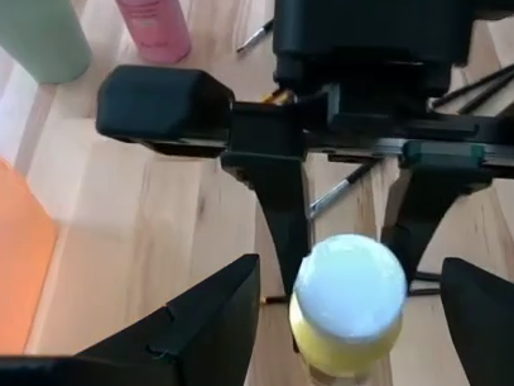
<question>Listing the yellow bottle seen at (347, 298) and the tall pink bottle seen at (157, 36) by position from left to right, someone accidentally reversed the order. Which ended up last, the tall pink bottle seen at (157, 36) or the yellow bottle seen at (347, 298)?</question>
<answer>the tall pink bottle</answer>
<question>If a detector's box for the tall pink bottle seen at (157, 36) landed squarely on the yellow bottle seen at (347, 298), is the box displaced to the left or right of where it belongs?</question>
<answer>right</answer>
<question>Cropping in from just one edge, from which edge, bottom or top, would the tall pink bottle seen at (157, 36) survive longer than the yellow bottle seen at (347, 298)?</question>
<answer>bottom</answer>
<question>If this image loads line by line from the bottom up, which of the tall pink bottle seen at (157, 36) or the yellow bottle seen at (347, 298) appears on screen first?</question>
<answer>the yellow bottle</answer>
